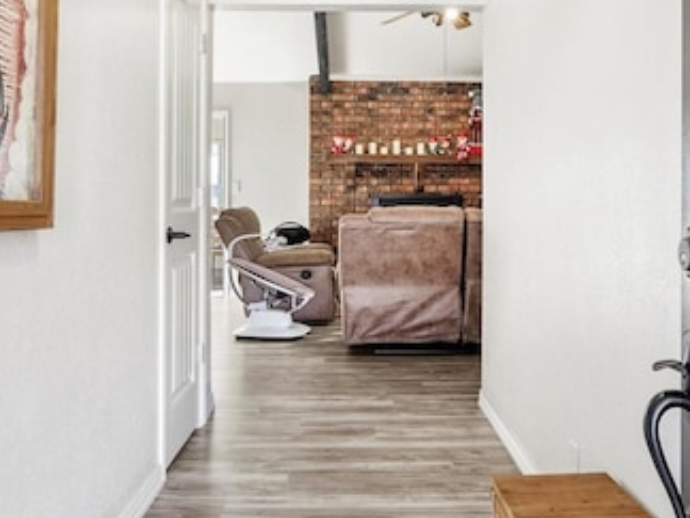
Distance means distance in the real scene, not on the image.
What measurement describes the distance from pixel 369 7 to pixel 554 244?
1986 mm

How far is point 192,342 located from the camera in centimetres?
344

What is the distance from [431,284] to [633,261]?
11.2 ft

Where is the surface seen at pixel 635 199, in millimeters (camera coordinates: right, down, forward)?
(667, -137, 1734)

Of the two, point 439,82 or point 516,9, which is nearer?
point 516,9

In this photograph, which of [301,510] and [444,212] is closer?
[301,510]

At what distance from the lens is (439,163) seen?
32.0 ft

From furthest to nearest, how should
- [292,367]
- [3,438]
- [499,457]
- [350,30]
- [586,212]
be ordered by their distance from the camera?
[350,30], [292,367], [499,457], [586,212], [3,438]

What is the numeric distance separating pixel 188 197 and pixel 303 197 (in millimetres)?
6657

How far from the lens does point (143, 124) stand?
263cm

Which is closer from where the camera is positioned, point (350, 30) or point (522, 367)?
point (522, 367)

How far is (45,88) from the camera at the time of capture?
1.70 meters

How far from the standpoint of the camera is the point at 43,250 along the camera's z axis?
1.78m

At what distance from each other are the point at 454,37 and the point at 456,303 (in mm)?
4655

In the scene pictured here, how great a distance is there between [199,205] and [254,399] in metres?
1.09

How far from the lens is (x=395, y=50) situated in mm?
9184

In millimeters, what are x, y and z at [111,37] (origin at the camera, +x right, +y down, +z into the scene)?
(-684, -651, 2265)

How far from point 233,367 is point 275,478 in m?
2.00

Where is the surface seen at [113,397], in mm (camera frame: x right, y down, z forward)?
(-689, 413, 2316)

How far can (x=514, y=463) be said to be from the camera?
2984 mm

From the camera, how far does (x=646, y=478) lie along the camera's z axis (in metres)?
1.64

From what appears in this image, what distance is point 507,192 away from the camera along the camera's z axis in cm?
337

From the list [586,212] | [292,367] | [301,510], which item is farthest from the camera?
[292,367]
